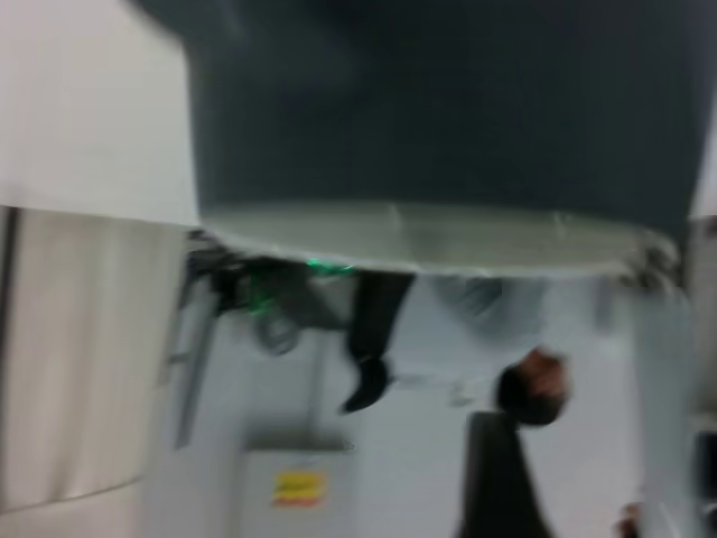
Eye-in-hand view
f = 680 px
**How much distance separates the camera from point <76, 93> (millimeters)? Write numbers in words.**
three hundred thirty-six millimetres

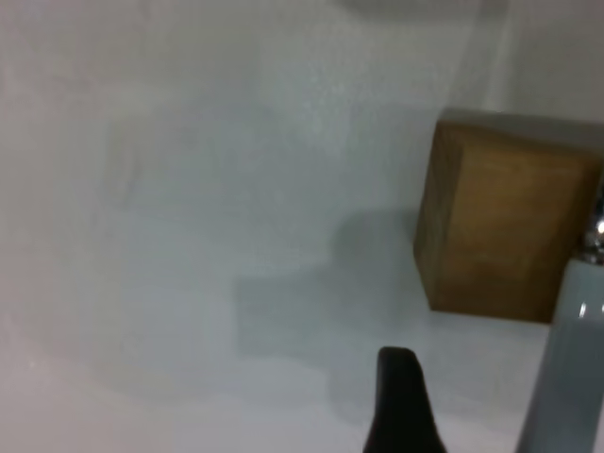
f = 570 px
**How much distance separates the camera from point <427, 306> (millimeters)? Write numbers in words.**
one hundred forty-nine millimetres

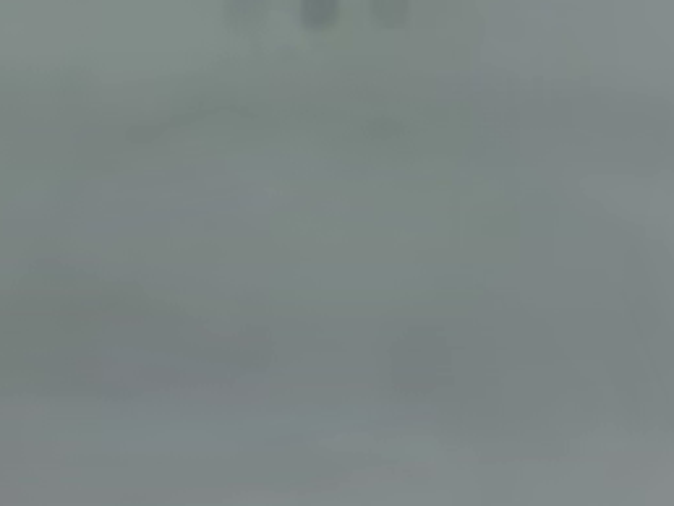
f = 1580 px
**How much distance separates the camera from point <560, 256> (millimeters)? Write numbers in words.**
five hundred twenty-eight millimetres

